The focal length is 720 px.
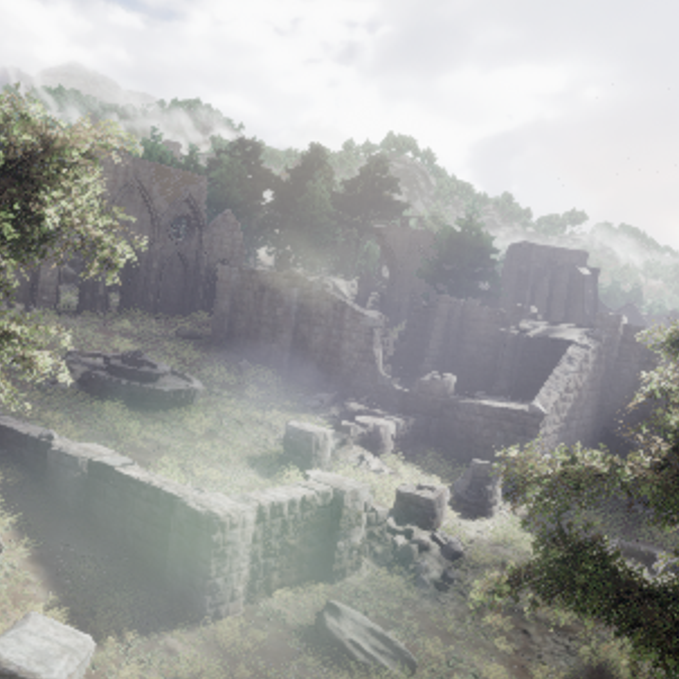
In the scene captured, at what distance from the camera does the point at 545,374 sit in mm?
41596

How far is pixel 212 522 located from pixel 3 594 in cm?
429

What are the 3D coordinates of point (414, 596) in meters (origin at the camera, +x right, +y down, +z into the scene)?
(1.95, 6.91, 19.58)

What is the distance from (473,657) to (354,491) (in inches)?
190

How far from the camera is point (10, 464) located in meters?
19.6

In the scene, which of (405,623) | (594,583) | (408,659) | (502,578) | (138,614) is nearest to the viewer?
(594,583)

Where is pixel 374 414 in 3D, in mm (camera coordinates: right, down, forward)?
(1516, 3545, 33681)

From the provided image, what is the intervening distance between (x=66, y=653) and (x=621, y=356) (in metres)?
38.0

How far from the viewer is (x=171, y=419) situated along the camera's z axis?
27.9 metres

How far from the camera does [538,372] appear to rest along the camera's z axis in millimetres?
41823

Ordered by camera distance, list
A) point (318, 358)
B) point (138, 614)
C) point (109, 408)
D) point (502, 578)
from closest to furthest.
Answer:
point (502, 578) → point (138, 614) → point (109, 408) → point (318, 358)

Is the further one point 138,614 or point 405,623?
point 405,623

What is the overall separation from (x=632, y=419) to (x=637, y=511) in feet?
25.8

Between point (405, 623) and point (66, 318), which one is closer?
point (405, 623)

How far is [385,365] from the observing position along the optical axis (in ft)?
128

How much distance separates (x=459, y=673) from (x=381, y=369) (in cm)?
2131

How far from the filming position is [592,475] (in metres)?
10.9

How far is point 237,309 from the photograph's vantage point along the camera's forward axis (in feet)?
139

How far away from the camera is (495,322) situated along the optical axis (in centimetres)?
4337

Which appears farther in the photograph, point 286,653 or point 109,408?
point 109,408

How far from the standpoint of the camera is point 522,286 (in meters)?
64.4

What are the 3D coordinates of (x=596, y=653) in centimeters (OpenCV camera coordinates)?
(616, 761, 1805)

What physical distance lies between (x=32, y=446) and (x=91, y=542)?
13.9 feet
